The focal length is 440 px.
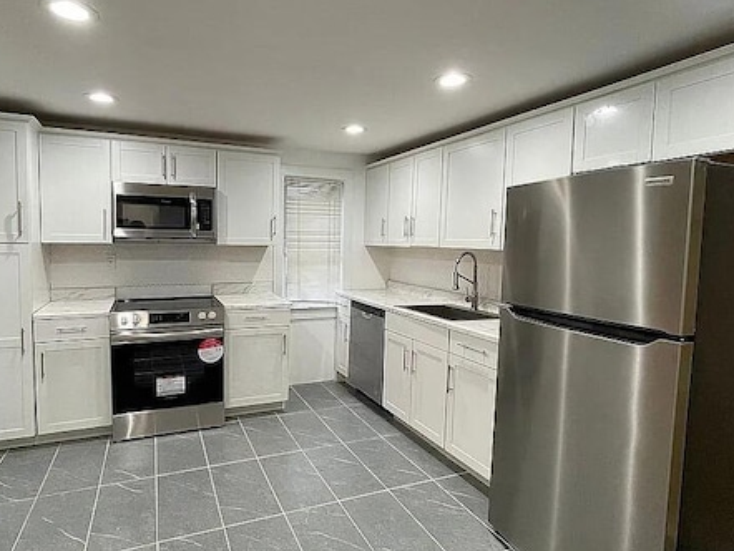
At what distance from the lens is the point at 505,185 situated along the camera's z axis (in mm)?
2955

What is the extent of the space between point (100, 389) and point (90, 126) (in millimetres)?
2049

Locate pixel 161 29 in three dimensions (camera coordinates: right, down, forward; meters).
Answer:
(-0.86, -1.02, 1.73)

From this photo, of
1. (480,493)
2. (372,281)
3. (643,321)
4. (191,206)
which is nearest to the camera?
(643,321)

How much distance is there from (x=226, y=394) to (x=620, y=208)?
298cm

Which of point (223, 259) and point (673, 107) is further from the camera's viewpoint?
point (223, 259)

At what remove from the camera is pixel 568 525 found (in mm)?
1924

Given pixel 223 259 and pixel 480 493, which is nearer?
pixel 480 493

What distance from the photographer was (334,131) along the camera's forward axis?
3585 millimetres

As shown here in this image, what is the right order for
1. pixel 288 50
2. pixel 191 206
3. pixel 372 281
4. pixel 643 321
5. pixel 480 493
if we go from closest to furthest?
pixel 643 321, pixel 288 50, pixel 480 493, pixel 191 206, pixel 372 281

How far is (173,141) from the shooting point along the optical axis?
133 inches

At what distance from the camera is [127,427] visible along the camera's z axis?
10.1ft

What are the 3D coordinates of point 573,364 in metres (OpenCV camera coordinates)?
(0.81, 0.35, 1.89)

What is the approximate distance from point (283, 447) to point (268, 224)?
1.84m

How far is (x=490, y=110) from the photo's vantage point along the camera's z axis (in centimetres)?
304

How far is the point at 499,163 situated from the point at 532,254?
1.13 m

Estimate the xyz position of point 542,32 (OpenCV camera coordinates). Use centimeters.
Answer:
(70, -99, 187)

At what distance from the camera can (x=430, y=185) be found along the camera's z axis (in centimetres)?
368

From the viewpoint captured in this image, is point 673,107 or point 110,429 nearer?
point 673,107

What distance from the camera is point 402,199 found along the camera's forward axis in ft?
13.3

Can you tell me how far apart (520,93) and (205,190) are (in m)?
2.39

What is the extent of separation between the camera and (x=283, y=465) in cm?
290

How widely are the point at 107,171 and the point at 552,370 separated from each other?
10.6 ft
